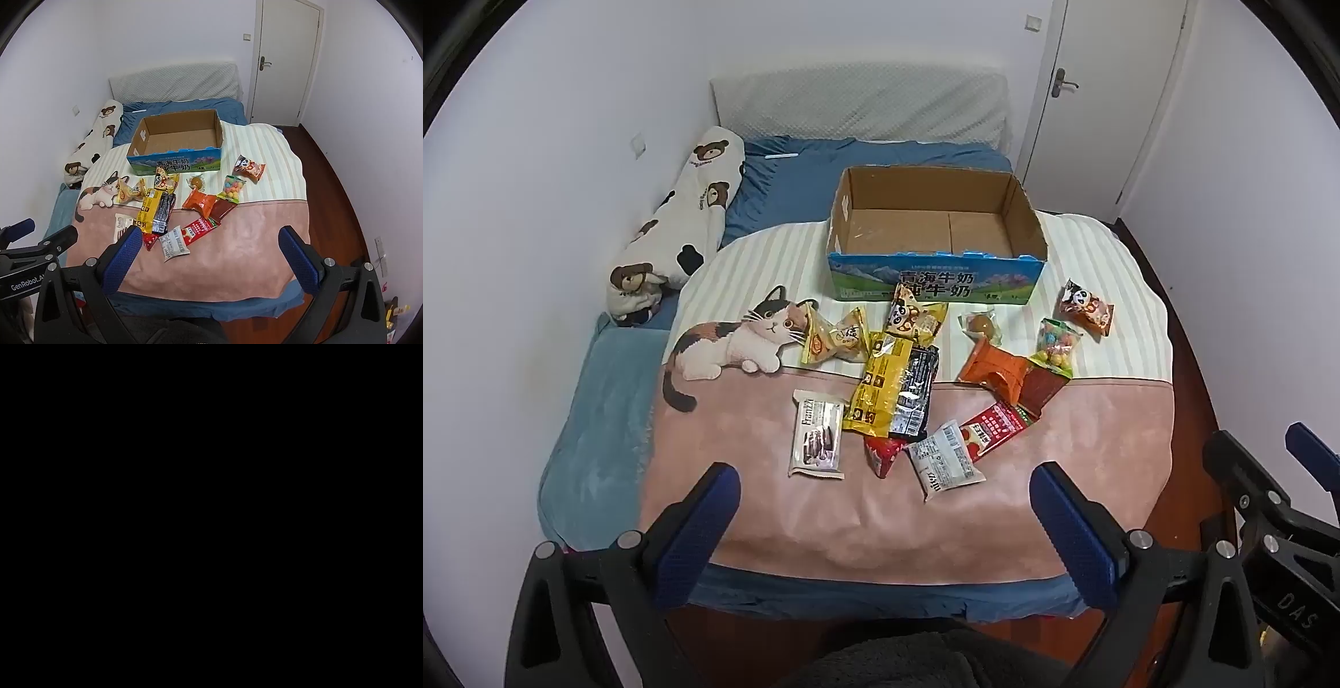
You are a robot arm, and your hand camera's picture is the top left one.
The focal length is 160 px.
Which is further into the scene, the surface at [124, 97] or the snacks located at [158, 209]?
My answer is the surface at [124, 97].
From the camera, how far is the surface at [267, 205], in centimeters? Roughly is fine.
Its depth is about 45 cm.
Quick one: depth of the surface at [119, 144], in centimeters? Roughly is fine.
Estimated at 128 cm.
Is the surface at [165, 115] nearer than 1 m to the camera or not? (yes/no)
Yes.
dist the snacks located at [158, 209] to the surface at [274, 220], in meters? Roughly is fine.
~0.34 m
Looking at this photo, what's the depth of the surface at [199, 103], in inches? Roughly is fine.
The camera is 65 in from the surface at [199, 103].
